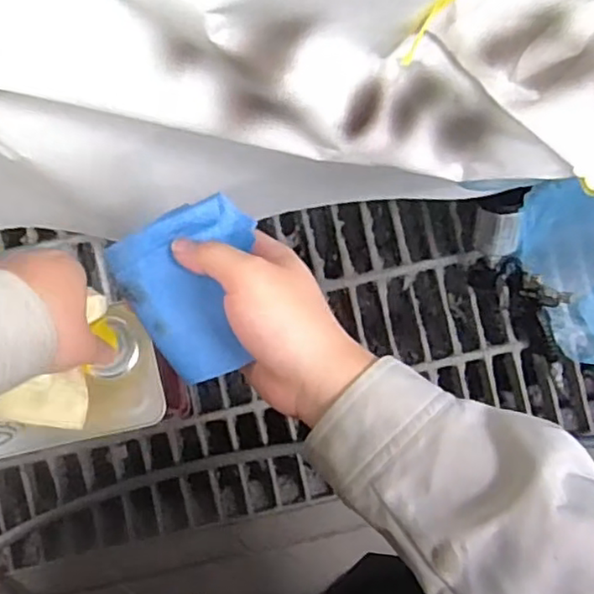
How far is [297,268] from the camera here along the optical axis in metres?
0.390

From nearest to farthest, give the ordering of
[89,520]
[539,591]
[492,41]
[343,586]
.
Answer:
[539,591] < [492,41] < [343,586] < [89,520]

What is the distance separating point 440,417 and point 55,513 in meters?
0.572

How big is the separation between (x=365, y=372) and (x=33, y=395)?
0.766 ft

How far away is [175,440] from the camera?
76.8cm

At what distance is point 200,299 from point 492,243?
1.418ft

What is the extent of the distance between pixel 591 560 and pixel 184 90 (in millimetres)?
319

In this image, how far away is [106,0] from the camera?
0.332 meters

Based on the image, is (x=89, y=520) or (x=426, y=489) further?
(x=89, y=520)

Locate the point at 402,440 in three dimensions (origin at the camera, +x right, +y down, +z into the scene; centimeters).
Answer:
(5.6, 8.0, 34.0)

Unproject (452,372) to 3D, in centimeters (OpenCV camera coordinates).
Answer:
(19.4, 10.2, 81.0)

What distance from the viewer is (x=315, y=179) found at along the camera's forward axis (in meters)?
0.620

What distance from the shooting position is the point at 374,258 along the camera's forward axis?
0.828 meters

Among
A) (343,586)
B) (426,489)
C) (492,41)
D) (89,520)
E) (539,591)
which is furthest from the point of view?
(89,520)

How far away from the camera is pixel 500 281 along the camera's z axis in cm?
78.2

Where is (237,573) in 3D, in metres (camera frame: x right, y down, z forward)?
(-0.071, 0.332, 0.717)

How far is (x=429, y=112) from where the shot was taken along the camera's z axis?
43.0cm

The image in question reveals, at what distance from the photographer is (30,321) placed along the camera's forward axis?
36.2 centimetres

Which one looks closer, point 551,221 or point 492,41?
point 492,41

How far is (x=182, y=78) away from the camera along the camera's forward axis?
37.0cm

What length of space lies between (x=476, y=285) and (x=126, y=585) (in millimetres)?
564

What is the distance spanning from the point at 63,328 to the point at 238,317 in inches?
4.35
